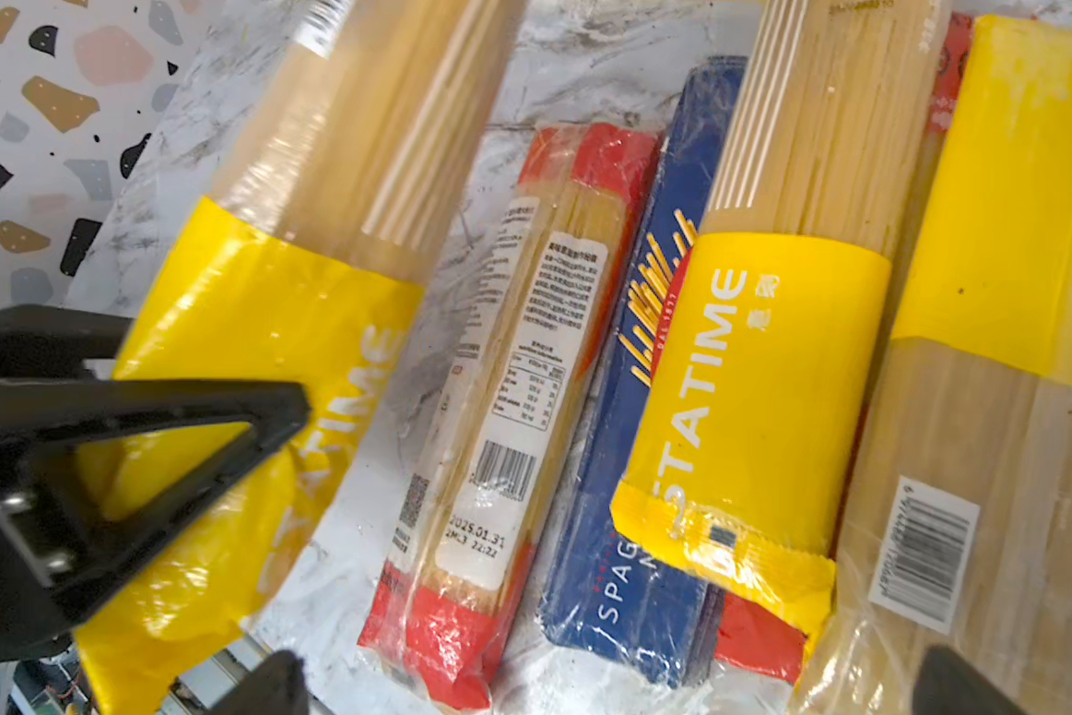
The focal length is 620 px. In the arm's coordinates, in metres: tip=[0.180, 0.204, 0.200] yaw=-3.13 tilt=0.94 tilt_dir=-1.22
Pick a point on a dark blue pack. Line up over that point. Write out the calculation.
Dark blue pack: at (621, 606)
Where the gripper would land: (785, 634)
Gap right in the image ≈ -0.063 m
Gap up in the image ≈ 0.009 m
Image right, in the arm's axes = (cos(yaw), sin(yaw)) = (cos(-3.13), sin(-3.13)) = (-1.000, -0.012)
Image up, in the arm's axes = (-sin(yaw), cos(yaw)) = (0.012, -1.000)
Move = gap right × image right + gap up × image up = -0.063 × (-1.000, -0.012) + 0.009 × (0.012, -1.000) = (0.063, -0.008) m
Target = tip + move = (0.180, 0.204) + (0.063, -0.008) = (0.243, 0.196) m
Length of the move = √(0.063² + (-0.008)²) = 0.064 m
Lined up already (within 0.02 m)? 0.064 ≥ 0.02, so no
